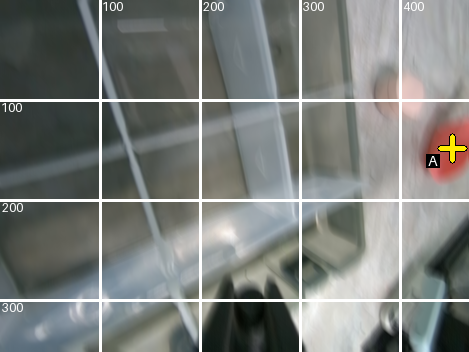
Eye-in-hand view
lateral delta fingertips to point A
That's 11.9 inches right.
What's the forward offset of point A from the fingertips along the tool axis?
About 8.8 inches, forward only.
